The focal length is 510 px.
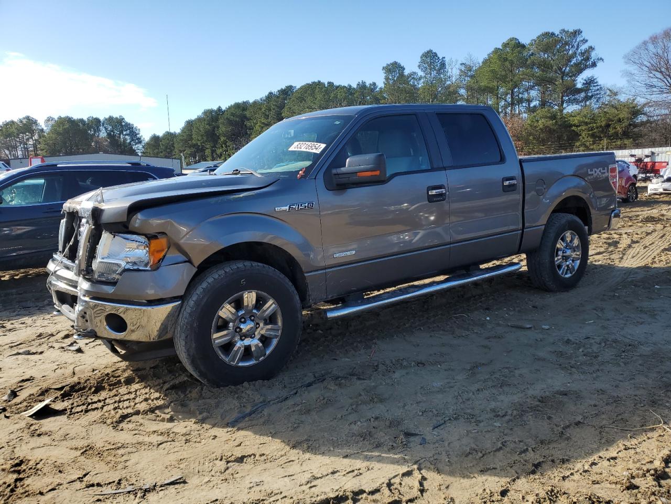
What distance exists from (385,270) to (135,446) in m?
2.44

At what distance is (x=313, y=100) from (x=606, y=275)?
76274 millimetres

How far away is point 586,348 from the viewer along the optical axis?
4422 mm

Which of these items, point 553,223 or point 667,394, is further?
point 553,223

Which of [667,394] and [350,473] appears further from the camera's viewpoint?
[667,394]

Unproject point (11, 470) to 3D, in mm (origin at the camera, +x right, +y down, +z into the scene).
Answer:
(-1813, 1220, 2852)

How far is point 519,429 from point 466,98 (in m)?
69.7

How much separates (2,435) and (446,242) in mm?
3832

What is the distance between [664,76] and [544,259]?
56575 mm

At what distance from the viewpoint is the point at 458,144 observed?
17.0 ft

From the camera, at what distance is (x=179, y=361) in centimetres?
438

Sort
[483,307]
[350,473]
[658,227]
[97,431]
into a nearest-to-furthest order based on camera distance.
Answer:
[350,473]
[97,431]
[483,307]
[658,227]

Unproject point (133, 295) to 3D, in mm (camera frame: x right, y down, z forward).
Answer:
(-1357, 294, 3420)

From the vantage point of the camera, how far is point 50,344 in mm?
5094

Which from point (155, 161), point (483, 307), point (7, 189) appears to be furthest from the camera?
point (155, 161)

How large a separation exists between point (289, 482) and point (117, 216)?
2034mm

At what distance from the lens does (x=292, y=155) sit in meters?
4.49

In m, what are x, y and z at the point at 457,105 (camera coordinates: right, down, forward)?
(1.29, -1.54, 5.37)

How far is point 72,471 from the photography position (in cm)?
284

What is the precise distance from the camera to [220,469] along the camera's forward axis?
2830 millimetres

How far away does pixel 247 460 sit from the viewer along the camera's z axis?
2.91m

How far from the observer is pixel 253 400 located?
142 inches
